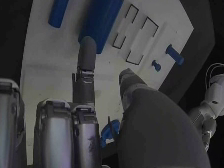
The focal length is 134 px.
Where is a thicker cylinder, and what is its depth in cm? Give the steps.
Position in the image: (102, 11)
Endpoints: (86, 13), (112, 24)
Size in pixels = √((112 - 86)² + (24 - 13)²) = 28 px
Actual size ≈ 3.0 cm
Depth = focal length × actual size / size in pixels = 134 × 3.0 / 28 = 14.4 cm
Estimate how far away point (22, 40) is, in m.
0.133
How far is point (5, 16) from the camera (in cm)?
11.0
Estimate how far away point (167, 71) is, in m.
0.369
